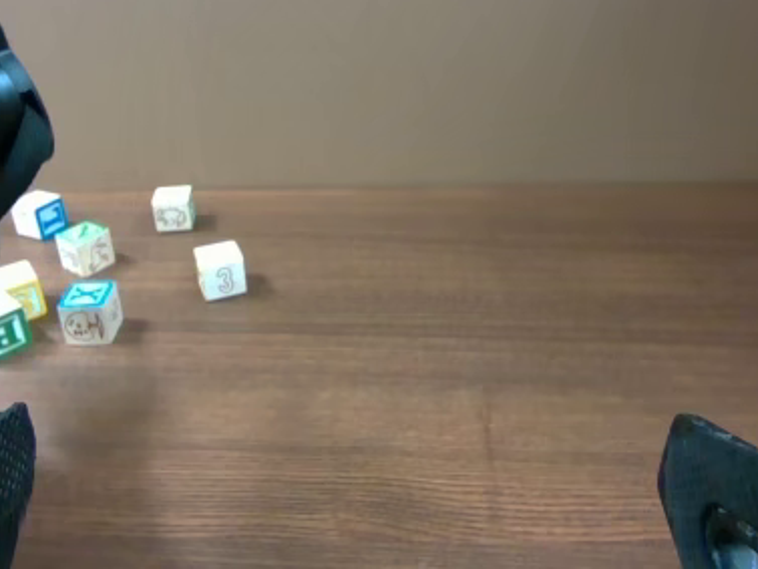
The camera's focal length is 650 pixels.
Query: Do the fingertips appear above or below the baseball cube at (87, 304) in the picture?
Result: Below
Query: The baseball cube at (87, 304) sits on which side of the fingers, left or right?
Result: Left
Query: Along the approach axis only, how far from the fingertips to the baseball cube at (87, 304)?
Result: About 27.3cm
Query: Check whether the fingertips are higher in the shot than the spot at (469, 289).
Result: No
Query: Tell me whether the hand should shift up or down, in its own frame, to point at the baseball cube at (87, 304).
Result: Down
